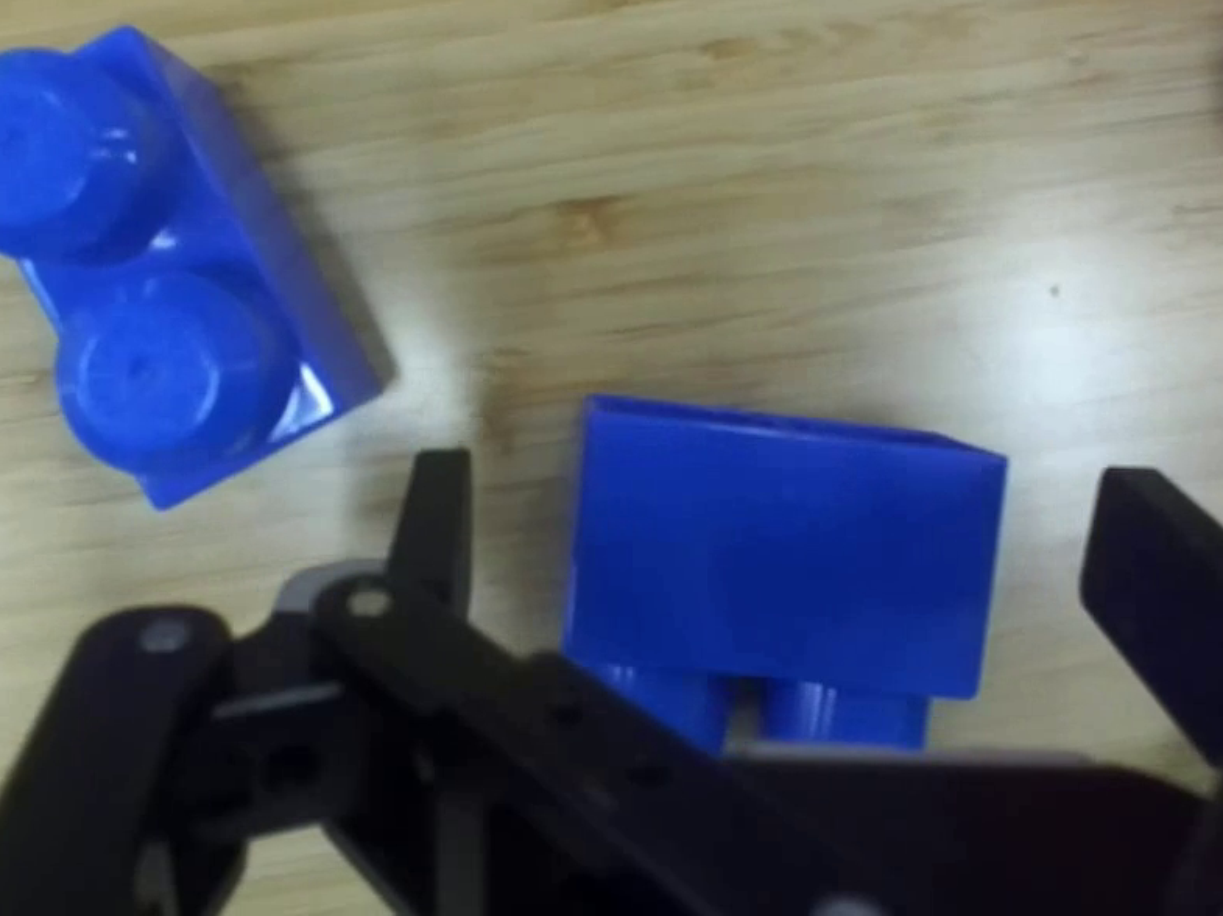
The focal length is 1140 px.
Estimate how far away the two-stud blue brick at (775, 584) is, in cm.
16.7
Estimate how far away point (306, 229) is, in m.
0.20
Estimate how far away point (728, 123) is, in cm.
19.7
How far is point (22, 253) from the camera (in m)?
0.14
